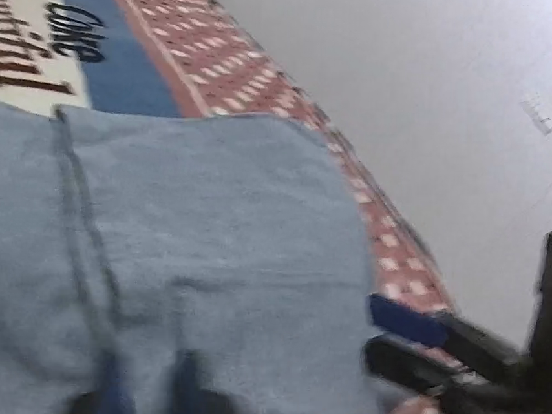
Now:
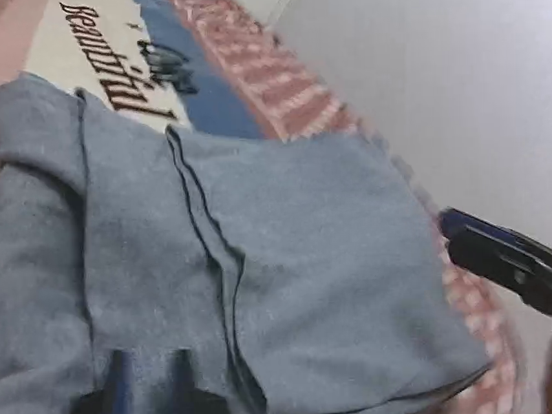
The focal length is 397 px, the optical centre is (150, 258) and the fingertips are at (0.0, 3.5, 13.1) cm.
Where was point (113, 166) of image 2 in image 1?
out of view
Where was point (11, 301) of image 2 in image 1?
out of view
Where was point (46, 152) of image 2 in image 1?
out of view
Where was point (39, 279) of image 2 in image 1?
out of view
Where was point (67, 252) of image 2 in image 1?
out of view
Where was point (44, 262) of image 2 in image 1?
out of view
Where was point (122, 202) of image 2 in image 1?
out of view
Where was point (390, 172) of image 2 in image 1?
[325, 151]
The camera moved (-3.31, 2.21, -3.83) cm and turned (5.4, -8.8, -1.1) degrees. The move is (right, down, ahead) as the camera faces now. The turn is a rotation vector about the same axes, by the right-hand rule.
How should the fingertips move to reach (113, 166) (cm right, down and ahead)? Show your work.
In image 1: out of view, so can't triangulate
Estimated depth ≈ 16.5 cm
Right of the camera = (x − centre x) × depth / focal length = (113 − 150) × 16.5 / 397 = -1.5 cm
Down from the camera = (y − centre y) × depth / focal length = (166 − 258) × 16.5 / 397 = -3.8 cm
From the fingertips = (right, down, depth) − fingertips = (-1.5, -3.8, 16.5) − (0.0, 3.5, 13.1) = (-1.5, -7.3, 3.4) cm
If I closed now, would that point be between the fingertips? no
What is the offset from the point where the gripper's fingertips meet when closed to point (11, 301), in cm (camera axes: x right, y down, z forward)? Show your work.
In image 1: out of view, so can't triangulate
Estimated depth ≈ 12.7 cm
Right of the camera ≈ -4.6 cm
Down from the camera ≈ 1.5 cm
From the fingertips = (right, down, depth) − fingertips = (-4.6, 1.5, 12.7) − (0.0, 3.5, 13.1) = (-4.6, -2.0, -0.4) cm
If I closed now, would that point be between the fingertips? no
